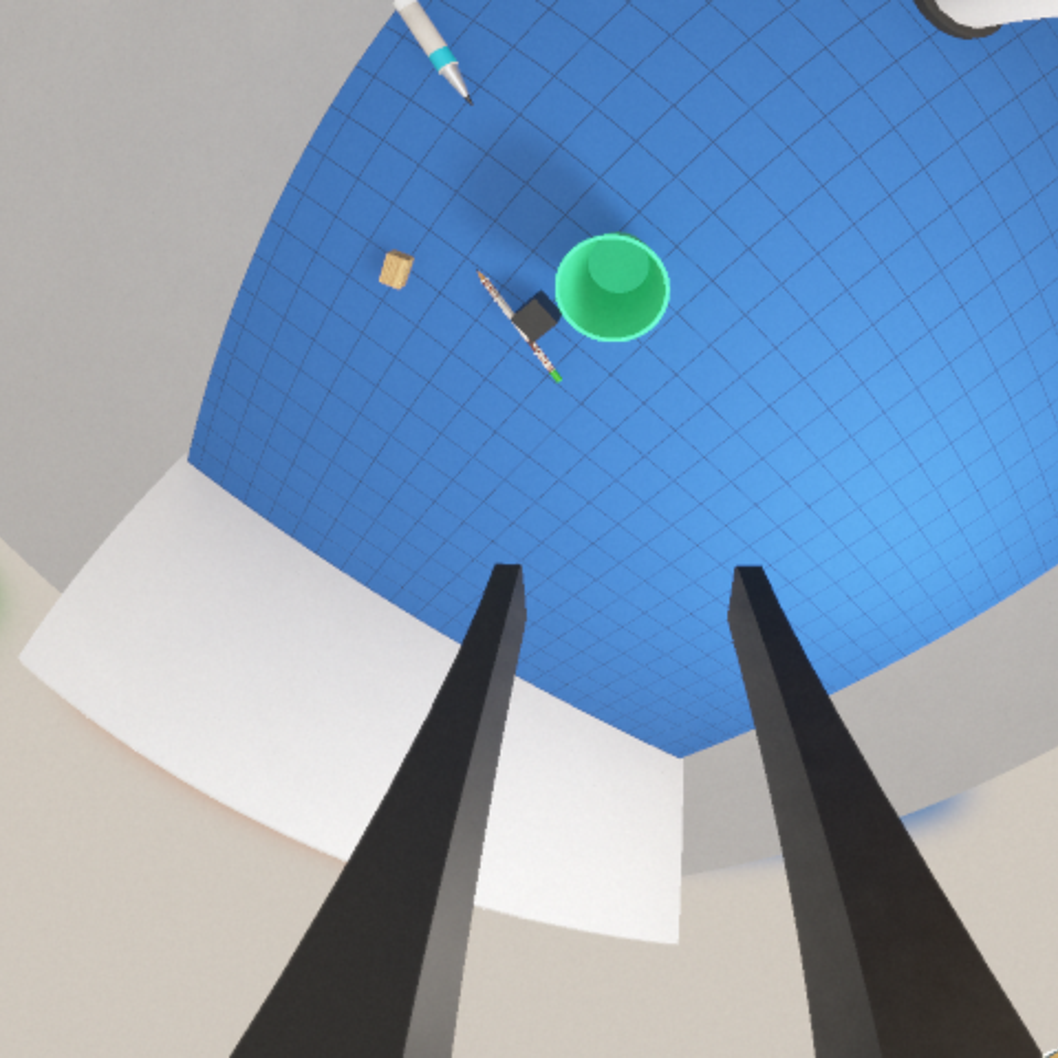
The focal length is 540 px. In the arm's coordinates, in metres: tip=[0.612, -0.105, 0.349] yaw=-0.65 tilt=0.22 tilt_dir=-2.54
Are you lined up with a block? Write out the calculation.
Block: at (536, 316)
Going straight down, the gripper lands at: (648, 257)
Gap right in the image ≈ -0.094 m
Gap up in the image ≈ -0.049 m
Image right, in the arm's axes = (cos(yaw), sin(yaw)) = (cos(-0.65), sin(-0.65)) = (0.796, -0.605)
Image up, in the arm's axes = (-sin(yaw), cos(yaw)) = (0.605, 0.796)
Move = gap right · image right + gap up · image up = -0.094 · (0.796, -0.605) + (-0.049) · (0.605, 0.796) = (-0.104, 0.018) m
New position = tip + move = (0.612, -0.105) + (-0.104, 0.018) = (0.508, -0.087) m
Length of the move = √((-0.104)² + 0.018²) = 0.106 m
Lined up (within 0.02 m)? 0.106 ≥ 0.02, so no
